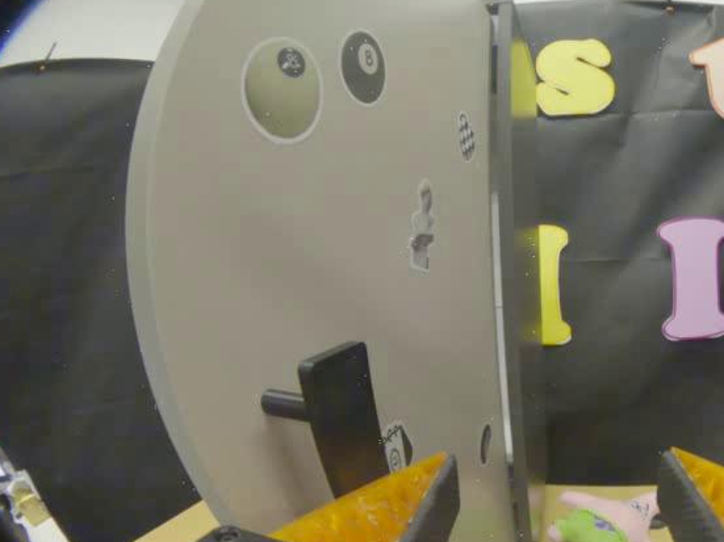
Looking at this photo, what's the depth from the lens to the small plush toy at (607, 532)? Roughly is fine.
47cm
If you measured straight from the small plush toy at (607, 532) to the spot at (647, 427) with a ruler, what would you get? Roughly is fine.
41cm
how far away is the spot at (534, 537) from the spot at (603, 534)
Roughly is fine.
16cm
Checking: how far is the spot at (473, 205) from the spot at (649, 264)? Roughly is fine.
61cm
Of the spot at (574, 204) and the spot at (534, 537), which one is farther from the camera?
the spot at (574, 204)
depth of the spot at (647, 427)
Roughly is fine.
75cm
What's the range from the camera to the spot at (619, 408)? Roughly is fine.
79cm
